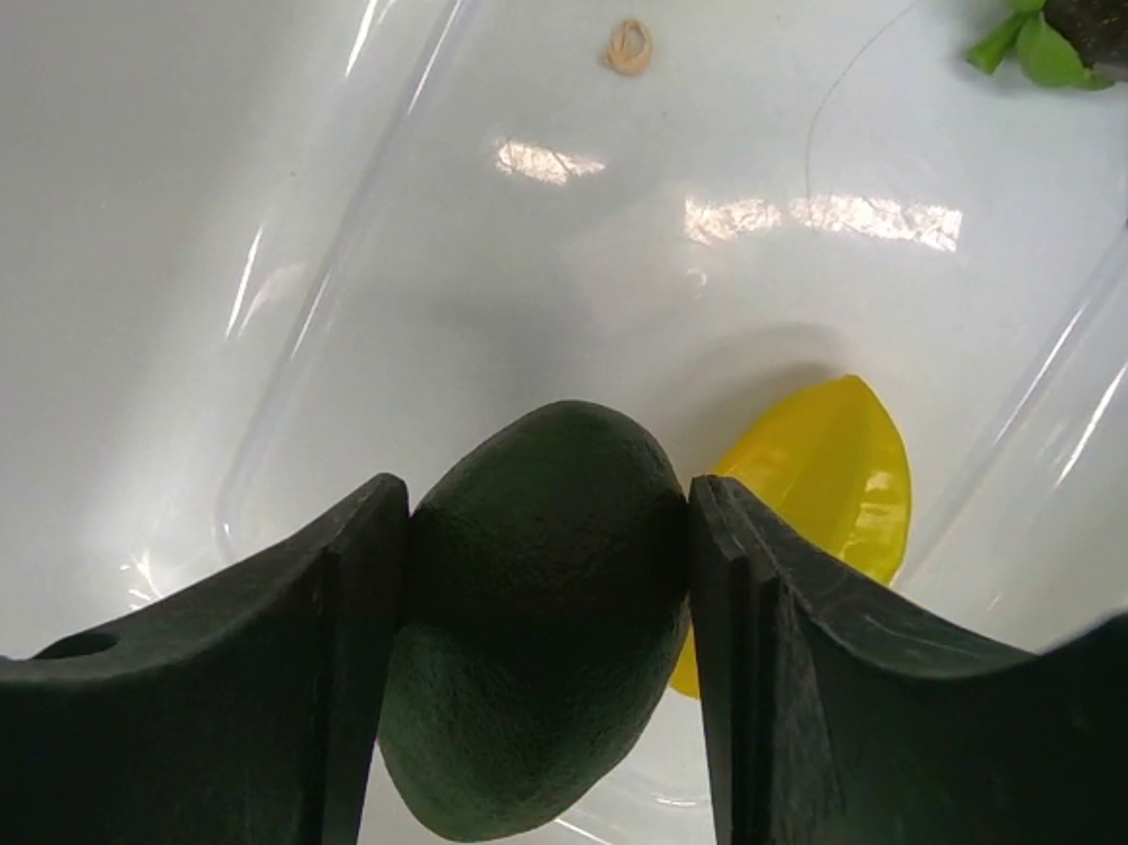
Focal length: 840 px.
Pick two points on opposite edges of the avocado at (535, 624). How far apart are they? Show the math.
Real span: about 4.7 cm
Edges: (408, 604), (680, 647)
Apparent span = sqrt((680 - 408)^2 + (647 - 604)^2) = 275 px
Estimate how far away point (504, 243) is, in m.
0.243
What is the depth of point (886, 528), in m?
0.215
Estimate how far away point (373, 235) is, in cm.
24.4
